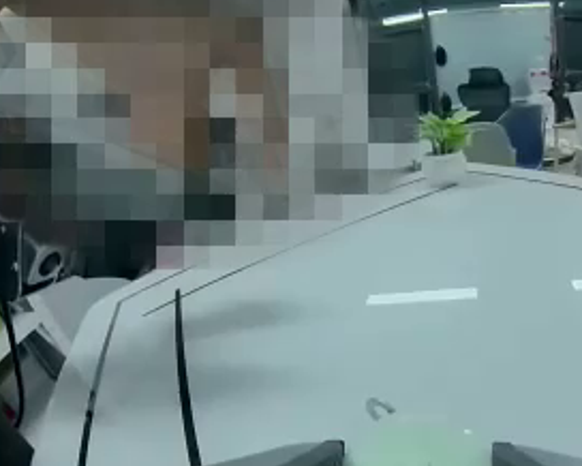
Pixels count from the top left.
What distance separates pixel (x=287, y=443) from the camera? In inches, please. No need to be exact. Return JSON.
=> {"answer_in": 5}
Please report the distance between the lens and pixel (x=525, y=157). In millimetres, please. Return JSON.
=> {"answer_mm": 1591}
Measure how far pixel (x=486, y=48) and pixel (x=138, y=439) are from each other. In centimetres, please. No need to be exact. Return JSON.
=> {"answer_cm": 469}
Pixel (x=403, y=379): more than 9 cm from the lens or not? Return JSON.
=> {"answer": true}
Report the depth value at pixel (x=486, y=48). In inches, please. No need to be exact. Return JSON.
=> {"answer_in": 131}
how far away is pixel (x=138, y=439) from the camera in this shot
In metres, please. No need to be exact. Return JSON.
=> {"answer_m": 0.17}
